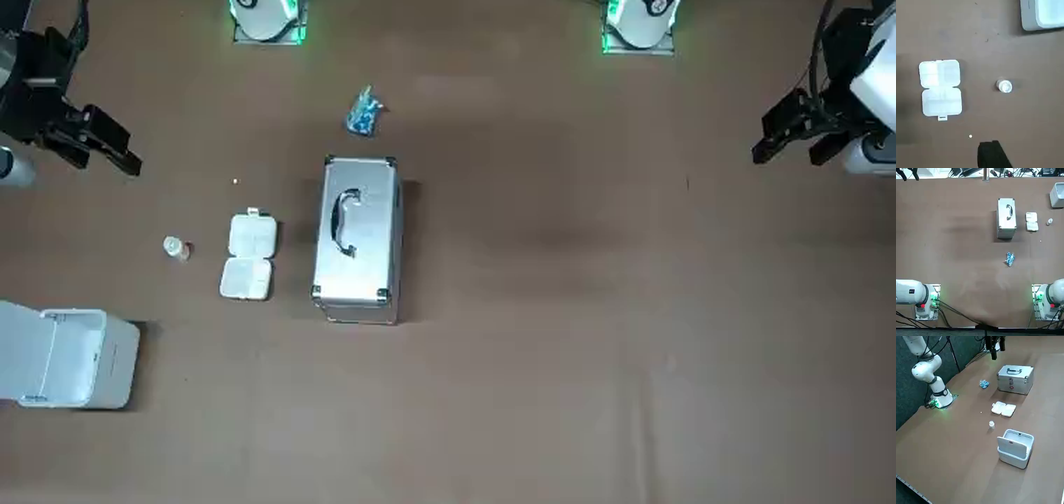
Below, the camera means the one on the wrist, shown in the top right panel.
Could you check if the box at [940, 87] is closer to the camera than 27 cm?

no

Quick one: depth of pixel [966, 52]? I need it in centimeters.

The distance between the lens and pixel [966, 52] is 56.3 cm.

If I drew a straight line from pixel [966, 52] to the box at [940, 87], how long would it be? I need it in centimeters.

Measured in 3D, the distance from pixel [966, 52] to the box at [940, 87] is 12.1 cm.

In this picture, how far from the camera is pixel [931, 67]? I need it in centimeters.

The distance between the lens and pixel [931, 67] is 54.3 cm.

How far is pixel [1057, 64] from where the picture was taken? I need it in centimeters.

From the viewpoint of this photo, pixel [1057, 64] is 59.6 cm away.

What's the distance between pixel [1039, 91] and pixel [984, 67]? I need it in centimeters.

Going straight from pixel [1039, 91] to pixel [984, 67] covers 17.0 cm.

